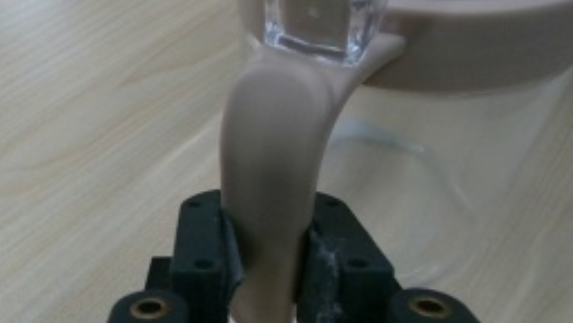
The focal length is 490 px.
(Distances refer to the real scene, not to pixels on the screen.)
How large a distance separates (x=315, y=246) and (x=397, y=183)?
0.356 feet

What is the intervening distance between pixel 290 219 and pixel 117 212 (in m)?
0.112

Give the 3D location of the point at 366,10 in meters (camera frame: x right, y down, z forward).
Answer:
(0.010, -0.019, 0.063)

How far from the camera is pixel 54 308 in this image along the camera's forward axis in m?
0.138

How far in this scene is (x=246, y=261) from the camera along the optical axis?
83mm

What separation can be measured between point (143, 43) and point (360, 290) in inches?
8.45

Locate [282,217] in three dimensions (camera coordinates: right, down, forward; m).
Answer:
(-0.001, 0.009, 0.075)

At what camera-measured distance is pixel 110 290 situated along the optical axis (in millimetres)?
145

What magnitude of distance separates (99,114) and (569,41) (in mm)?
175

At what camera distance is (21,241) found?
156 millimetres

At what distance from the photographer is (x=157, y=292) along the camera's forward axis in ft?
0.227

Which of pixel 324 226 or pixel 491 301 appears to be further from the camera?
pixel 491 301

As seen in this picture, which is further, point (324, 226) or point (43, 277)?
point (43, 277)

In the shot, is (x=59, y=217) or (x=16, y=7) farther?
(x=16, y=7)

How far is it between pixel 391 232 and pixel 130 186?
9.6 cm

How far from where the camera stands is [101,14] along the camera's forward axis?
275mm

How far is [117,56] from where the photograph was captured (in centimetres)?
24.3

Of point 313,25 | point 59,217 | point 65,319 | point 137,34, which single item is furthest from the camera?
point 137,34

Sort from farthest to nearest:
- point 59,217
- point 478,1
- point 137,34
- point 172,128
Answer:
point 137,34 → point 172,128 → point 59,217 → point 478,1

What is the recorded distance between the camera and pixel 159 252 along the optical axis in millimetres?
156

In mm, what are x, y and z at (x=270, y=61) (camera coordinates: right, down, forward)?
(-2, -13, 65)

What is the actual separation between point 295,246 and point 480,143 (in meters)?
0.144

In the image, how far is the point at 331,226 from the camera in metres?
0.087
